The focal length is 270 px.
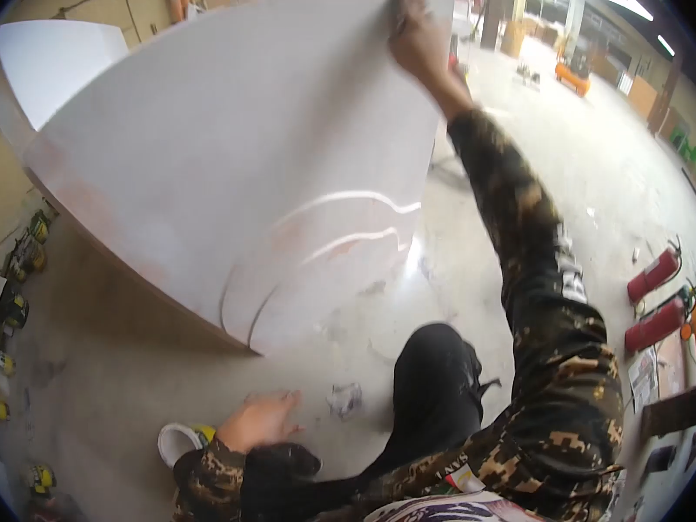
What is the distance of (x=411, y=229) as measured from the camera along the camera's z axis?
872mm

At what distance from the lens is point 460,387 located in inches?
15.03

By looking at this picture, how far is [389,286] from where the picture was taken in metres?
0.972

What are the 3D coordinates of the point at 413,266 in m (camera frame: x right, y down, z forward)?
(0.251, 0.021, 1.004)

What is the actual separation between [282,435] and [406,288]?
720 millimetres

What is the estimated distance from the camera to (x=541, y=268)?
22.5 cm

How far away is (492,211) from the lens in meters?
0.284

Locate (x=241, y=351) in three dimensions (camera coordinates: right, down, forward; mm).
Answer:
(-380, 328, 877)

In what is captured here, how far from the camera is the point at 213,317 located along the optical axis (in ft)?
1.735

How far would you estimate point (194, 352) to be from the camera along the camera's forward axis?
0.870m

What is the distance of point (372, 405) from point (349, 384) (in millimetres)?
104

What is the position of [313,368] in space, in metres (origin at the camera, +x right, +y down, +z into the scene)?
(-0.112, 0.357, 0.840)

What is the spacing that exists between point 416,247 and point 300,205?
27.26 inches

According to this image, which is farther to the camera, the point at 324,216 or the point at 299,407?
the point at 299,407

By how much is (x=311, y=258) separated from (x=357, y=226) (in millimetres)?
131

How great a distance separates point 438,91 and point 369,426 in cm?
82.4

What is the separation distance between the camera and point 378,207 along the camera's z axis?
2.041ft

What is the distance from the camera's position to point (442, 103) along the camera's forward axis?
0.282 m

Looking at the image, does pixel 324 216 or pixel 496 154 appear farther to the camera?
pixel 324 216

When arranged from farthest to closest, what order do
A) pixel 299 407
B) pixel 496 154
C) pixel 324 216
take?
pixel 299 407, pixel 324 216, pixel 496 154

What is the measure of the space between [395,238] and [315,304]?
1.052 feet

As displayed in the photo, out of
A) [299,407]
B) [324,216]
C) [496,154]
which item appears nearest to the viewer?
[496,154]
